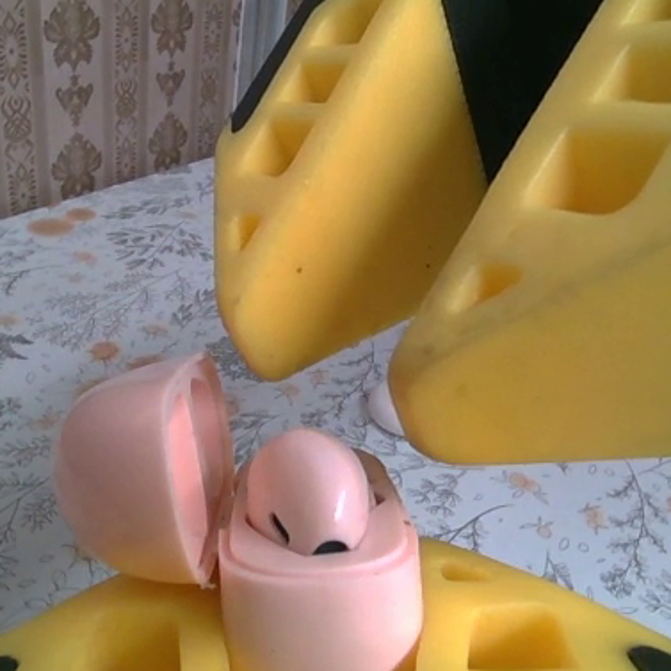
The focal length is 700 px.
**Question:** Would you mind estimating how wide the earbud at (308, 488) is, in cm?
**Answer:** The earbud at (308, 488): about 1.2 cm.

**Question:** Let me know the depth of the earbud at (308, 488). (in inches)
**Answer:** I'd say 2.6 in.

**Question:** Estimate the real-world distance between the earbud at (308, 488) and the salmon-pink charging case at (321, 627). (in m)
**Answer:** Just about 0.012 m.

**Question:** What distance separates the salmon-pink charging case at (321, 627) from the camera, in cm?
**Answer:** It's roughly 6.1 cm from the lens.

